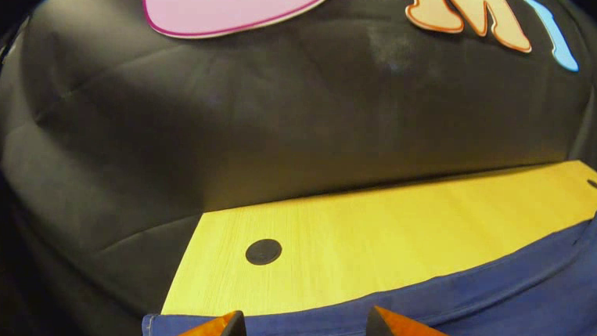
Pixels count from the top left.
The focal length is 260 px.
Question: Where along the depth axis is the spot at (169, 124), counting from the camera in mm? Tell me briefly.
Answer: Relative to the camera, the spot at (169, 124) sits at a depth of 394mm.

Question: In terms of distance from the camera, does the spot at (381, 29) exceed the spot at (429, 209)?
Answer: No.

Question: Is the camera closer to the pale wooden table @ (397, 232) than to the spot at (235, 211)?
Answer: Yes.

